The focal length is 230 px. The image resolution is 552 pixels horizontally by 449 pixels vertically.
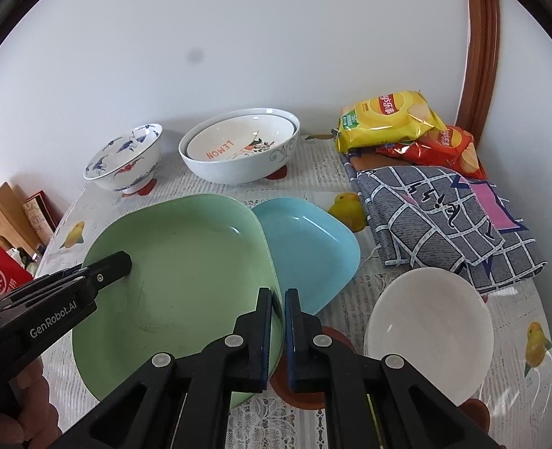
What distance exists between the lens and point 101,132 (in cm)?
42.0

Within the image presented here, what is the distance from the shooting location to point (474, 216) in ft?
0.751

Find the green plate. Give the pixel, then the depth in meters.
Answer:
[182, 273], 0.153 meters

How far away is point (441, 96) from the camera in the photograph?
1.250 feet

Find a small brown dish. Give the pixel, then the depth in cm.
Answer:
(303, 398), 14.2 cm

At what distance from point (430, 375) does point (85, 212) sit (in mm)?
621

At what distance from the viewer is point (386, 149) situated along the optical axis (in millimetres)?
354

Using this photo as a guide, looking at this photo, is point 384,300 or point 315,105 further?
point 315,105

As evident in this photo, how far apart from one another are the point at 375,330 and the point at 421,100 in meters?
0.349

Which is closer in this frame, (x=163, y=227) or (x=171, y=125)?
(x=163, y=227)

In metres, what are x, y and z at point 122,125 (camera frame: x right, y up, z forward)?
(-0.353, 0.233, 0.420)

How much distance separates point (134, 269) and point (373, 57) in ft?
1.671

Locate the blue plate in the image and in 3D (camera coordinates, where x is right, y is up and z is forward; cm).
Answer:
(307, 247), at (3.5, -2.5, 25.6)

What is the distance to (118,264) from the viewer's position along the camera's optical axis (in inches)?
5.54

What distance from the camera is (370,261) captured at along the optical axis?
0.800ft

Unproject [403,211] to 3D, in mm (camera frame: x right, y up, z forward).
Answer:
(131, 15, 215)

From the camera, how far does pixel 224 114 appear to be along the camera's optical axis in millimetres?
408

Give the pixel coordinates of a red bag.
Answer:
[3, 281]

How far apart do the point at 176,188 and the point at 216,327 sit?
12.06 inches

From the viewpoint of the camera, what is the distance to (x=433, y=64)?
1.076 feet

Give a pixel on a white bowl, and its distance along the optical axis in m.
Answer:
[430, 330], 0.177 m

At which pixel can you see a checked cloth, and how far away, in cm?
[447,220], 23.2 cm

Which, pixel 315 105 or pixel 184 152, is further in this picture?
pixel 315 105
